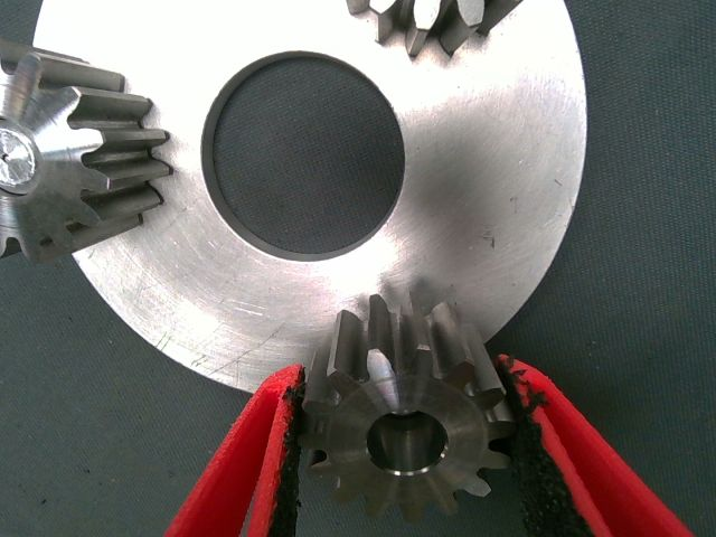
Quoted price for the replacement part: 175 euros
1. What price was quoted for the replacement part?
175 euros
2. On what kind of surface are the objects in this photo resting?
A dark, finely textured surface
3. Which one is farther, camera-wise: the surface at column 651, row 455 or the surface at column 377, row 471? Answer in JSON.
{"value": "surface at column 651, row 455"}
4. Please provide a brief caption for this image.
Metal gears around a flat ring
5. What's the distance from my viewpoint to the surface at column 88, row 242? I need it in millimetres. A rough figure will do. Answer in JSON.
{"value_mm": 92}
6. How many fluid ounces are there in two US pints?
There are 32 US fluid ounces in two US pints.
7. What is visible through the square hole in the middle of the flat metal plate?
The hole is round rather than square, and the dark surface beneath is visible through it.
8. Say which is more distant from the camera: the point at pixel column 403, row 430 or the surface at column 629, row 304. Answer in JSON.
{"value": "surface at column 629, row 304"}
